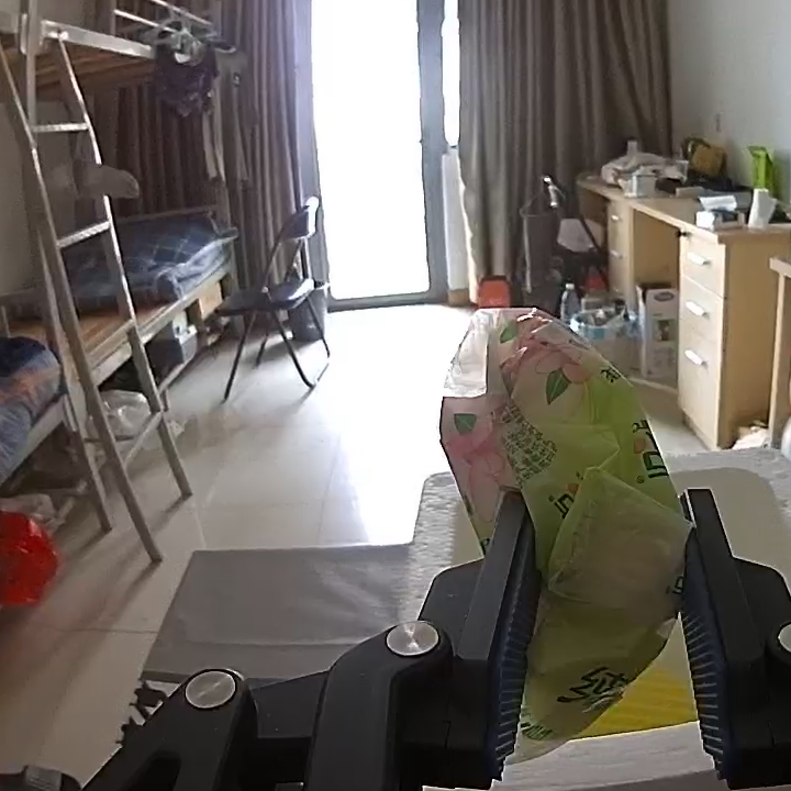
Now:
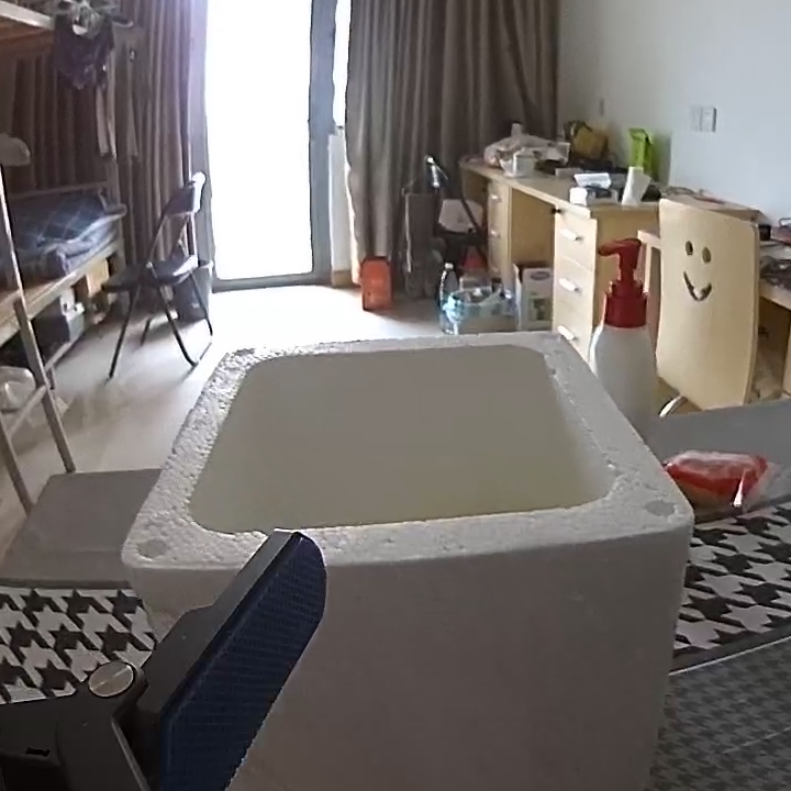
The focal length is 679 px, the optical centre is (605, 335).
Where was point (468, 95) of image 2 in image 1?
[581, 112]
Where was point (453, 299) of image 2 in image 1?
[576, 321]
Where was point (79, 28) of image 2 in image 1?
[181, 56]
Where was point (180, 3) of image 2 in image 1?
[282, 28]
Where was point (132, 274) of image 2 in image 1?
[246, 298]
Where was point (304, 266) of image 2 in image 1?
[421, 285]
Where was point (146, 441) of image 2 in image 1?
[263, 467]
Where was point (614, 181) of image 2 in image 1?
[739, 203]
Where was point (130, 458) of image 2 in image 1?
[245, 485]
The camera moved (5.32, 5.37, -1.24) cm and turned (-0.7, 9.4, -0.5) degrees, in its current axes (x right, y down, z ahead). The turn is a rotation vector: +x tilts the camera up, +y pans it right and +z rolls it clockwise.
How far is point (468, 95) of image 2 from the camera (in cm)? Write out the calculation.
Same point in image 1: (581, 112)
Lens distortion: too large to triangulate
Depth by eye ≈ 359.1 cm
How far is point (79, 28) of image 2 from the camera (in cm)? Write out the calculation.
Same point in image 1: (181, 56)
Lens distortion: too large to triangulate
Depth by eye ≈ 191.0 cm
